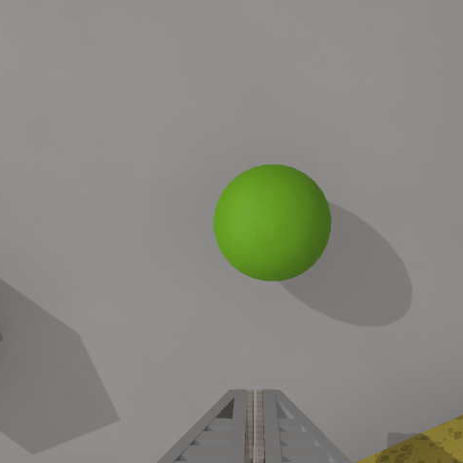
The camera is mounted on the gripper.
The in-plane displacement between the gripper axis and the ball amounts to 1 cm right and 5 cm up.
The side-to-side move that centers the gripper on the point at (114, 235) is 6 cm left.
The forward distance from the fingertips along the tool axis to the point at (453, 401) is 5 cm.
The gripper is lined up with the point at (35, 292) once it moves 9 cm left and 2 cm up.
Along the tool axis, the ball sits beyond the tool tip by 1 cm.
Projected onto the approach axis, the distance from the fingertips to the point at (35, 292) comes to 5 cm.
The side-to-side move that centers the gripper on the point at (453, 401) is 8 cm right.
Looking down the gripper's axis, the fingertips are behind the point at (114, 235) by 5 cm.
